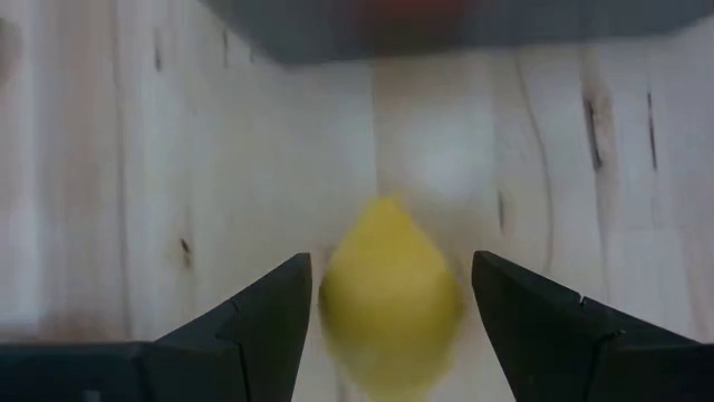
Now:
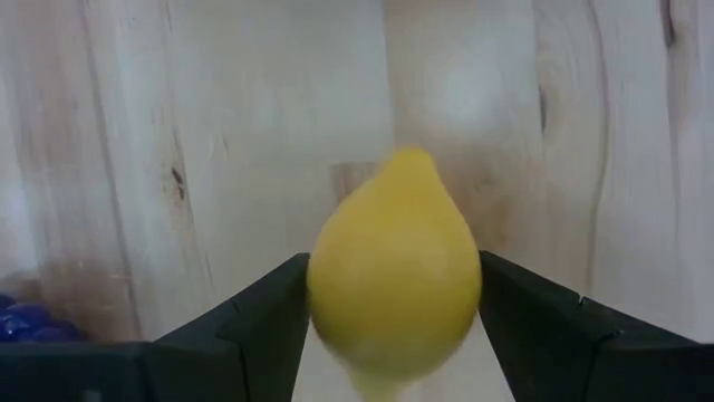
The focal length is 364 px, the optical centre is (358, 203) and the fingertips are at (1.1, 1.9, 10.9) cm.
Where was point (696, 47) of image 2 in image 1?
[616, 172]
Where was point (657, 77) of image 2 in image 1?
[588, 191]
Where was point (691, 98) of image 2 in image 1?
[614, 210]
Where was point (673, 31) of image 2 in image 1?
[599, 158]
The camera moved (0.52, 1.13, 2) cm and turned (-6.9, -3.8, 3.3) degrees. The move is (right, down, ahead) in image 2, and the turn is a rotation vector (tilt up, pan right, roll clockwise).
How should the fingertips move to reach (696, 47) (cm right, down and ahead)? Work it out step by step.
Same point in image 1: (616, 172)
Lens distortion: small
Corrected for the turn = (616, 172) rotated by (6.9, 3.8, -3.3) degrees = (656, 108)
Shift in y = 108 − 47 = 61 px
Pixels from centre = 108 − 203 = -95 px
Depth = (focal length × move down − pixels from centre × move ahead) ÷ shift = (364 × 1.13 − (-95) × 2) ÷ 61 = (411.32 − (-190)) ÷ 61 = 601.32 ÷ 61 = 9.9 cm
Right of the camera ≈ 9.3 cm
Down from the camera ≈ -4.3 cm
Offset = (right, down, depth) − fingertips = (9.3, -4.3, 9.9) − (1.1, 1.9, 10.9) = (8.2, -6.2, -1.0) cm
Between the fingers? no
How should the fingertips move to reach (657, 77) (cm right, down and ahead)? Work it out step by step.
Same point in image 1: (588, 191)
Lens distortion: small
Corrected for the turn = (588, 191) rotated by (6.9, 3.8, -3.3) degrees = (624, 130)
Shift in y = 130 − 77 = 53 px
Pixels from centre = 130 − 203 = -73 px
Depth = (focal length × move down − pixels from centre × move ahead) ÷ shift = (364 × 1.13 − (-73) × 2) ÷ 53 = (411.32 − (-146)) ÷ 53 = 557.32 ÷ 53 = 10.5 cm
Right of the camera ≈ 8.8 cm
Down from the camera ≈ -3.7 cm
Offset = (right, down, depth) − fingertips = (8.8, -3.7, 10.5) − (1.1, 1.9, 10.9) = (7.7, -5.6, -0.4) cm
Between the fingers? no
